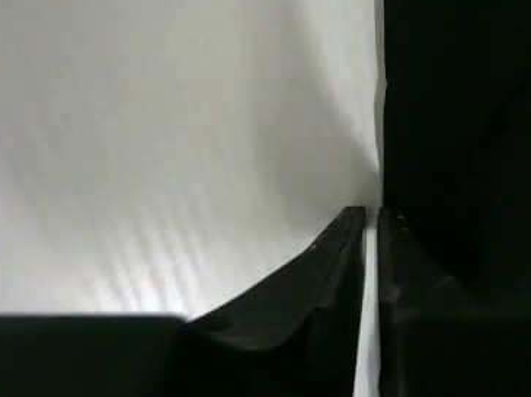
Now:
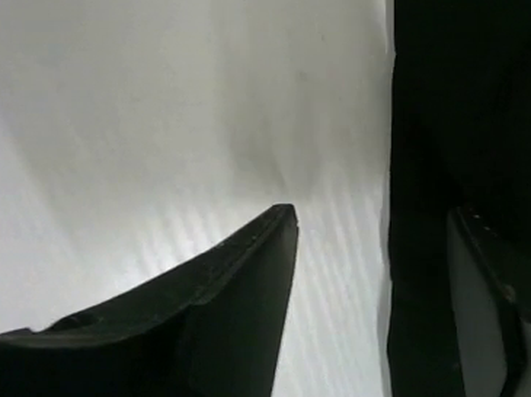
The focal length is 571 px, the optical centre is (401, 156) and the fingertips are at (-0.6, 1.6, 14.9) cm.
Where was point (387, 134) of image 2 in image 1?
[379, 161]
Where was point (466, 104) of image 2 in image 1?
[461, 135]
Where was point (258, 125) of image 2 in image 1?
[244, 139]
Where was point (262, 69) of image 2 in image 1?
[248, 84]
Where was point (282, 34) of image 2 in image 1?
[269, 51]
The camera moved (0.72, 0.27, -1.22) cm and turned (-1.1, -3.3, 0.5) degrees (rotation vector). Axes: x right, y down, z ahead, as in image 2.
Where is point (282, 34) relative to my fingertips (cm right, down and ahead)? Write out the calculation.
Same point in image 1: (269, 51)
Lens distortion: small
Without the rotation = (269, 51) rotated by (1.1, 3.3, -0.5) degrees = (302, 42)
Disparity in x = 302 − 282 = 20 px
Pixels from centre = 302 − 401 = -99 px
Depth = (focal length × move right − pixels from centre × move ahead) / disparity = (571 × 0.72 − (-99) × (-1.22)) / 20 = (411.12 − 120.78) / 20 = 290.34 / 20 = 14.5 cm
Right of the camera = (x − centre x) × depth / focal length = (282 − 401) × 14.5 / 571 = -3.0 cm
Down from the camera = (y − centre y) × depth / focal length = (34 − 156) × 14.5 / 571 = -3.1 cm
Offset = (right, down, depth) − fingertips = (-3.0, -3.1, 14.5) − (-0.6, 1.6, 14.9) = (-2.4, -4.7, -0.4) cm
Would the fingertips close on that exact spot? no
